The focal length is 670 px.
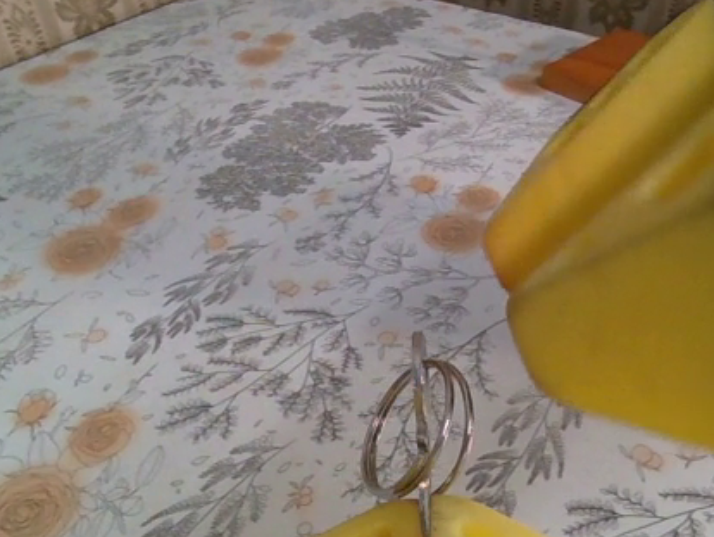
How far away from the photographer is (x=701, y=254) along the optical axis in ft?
0.196

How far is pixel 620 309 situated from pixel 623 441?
245 mm

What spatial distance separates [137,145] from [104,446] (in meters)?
0.266

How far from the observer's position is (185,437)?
0.994 feet

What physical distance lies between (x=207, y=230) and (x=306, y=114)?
0.155m

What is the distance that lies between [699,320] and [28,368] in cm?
34.1

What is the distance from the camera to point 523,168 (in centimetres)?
46.1

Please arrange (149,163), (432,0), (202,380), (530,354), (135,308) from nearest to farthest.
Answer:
(530,354) → (202,380) → (135,308) → (149,163) → (432,0)

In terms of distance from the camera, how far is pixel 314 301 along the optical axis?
1.204ft

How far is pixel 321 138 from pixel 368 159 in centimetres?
4.5

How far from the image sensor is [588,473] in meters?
0.275

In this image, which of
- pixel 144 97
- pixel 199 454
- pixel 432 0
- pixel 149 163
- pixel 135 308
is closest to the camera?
pixel 199 454

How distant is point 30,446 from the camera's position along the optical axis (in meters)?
0.304

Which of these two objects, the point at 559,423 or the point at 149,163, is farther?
the point at 149,163

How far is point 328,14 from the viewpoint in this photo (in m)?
0.694

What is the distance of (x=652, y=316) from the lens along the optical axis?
67 millimetres

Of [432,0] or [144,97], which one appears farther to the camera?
[432,0]

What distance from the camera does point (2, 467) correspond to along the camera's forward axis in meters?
0.296

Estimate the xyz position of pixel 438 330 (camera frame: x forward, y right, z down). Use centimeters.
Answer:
(34.5, 4.3, 3.2)

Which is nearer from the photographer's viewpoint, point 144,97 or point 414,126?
point 414,126

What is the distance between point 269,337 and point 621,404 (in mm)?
284

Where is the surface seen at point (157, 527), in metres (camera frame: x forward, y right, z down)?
(0.270, -0.079, 0.103)

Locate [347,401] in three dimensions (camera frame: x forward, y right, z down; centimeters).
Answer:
(31.3, -0.4, 6.2)
